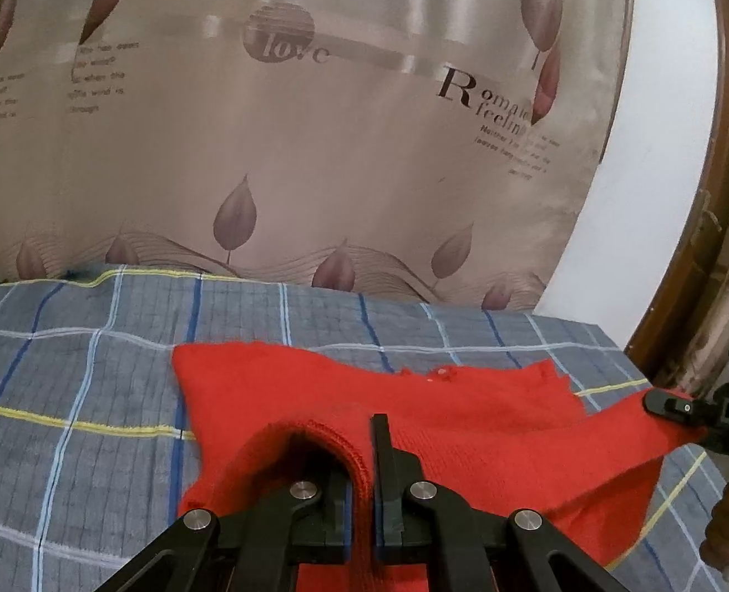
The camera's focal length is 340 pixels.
Please determine how far apart the spot at 430,93 and the spot at 586,260 are. Answer in inches. Reply in plain English.
Around 17.8 inches.
Checking: how far is the spot at 430,93 from my camera right now? Answer in inches. Reply in plain English.
About 12.9 inches.
Please report the distance between the lens and the spot at 552,69. Answer in inches. Reply in plain English.
It's 13.3 inches away.
the camera and the spot at 217,168 less than 26 inches apart?
Yes
